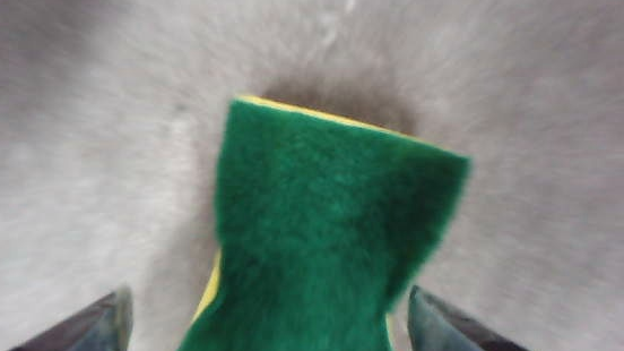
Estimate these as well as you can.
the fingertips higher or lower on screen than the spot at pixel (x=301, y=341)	higher
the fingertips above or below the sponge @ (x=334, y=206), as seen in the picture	below
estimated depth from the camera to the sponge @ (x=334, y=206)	13.7 centimeters
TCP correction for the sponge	1.7 centimeters to the right, then 2.2 centimeters up
